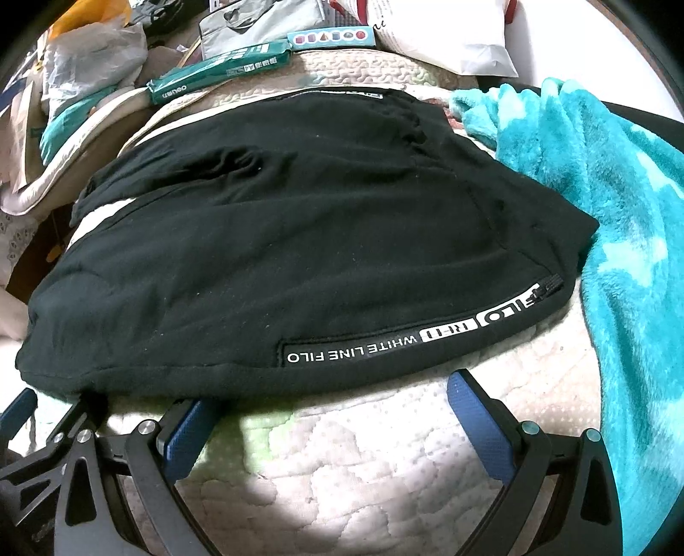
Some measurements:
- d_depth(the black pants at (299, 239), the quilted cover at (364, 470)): 6.2 centimetres
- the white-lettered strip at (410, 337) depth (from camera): 11.5 centimetres
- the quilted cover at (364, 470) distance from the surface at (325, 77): 61.3 centimetres
